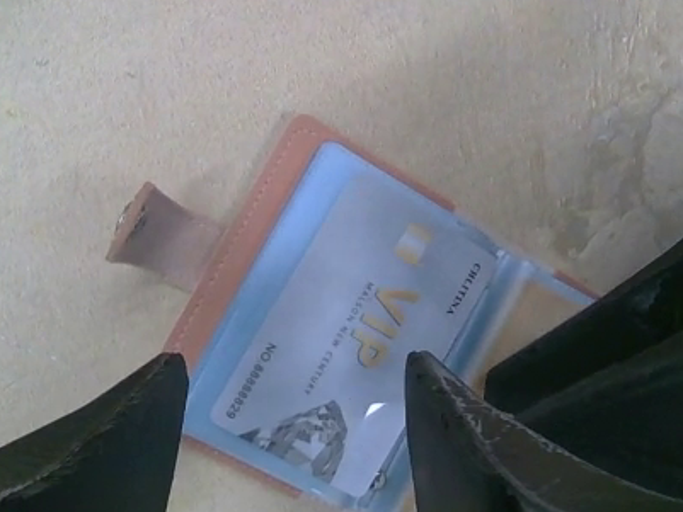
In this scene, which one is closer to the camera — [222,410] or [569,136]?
[222,410]

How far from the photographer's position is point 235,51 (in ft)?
0.653

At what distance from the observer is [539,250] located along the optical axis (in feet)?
0.733

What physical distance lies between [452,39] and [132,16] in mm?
100

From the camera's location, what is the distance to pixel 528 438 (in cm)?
9.4

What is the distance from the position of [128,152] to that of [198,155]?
0.066ft

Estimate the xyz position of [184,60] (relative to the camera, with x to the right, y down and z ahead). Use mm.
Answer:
(-47, -58, 196)

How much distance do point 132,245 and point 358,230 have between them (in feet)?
0.218

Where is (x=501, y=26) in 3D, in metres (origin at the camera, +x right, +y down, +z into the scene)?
(0.053, -0.076, 0.218)

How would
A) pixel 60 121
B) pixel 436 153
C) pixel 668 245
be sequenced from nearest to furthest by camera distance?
pixel 60 121
pixel 436 153
pixel 668 245

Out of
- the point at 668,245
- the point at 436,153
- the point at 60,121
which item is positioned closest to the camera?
the point at 60,121

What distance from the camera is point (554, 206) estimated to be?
0.224 meters

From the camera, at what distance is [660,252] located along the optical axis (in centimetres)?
23.3

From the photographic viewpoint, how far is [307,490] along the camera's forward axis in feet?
0.647

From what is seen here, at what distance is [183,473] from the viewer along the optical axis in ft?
0.653

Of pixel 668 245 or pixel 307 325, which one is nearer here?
pixel 307 325

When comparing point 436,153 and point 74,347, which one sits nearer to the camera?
point 74,347

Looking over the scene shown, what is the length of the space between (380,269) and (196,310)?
56mm

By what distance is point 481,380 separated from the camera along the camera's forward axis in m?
0.210

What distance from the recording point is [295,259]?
19.4 centimetres

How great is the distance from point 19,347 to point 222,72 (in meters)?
0.100

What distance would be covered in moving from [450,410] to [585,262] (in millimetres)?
141

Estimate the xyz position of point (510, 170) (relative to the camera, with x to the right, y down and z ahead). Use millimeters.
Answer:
(56, -28, 220)
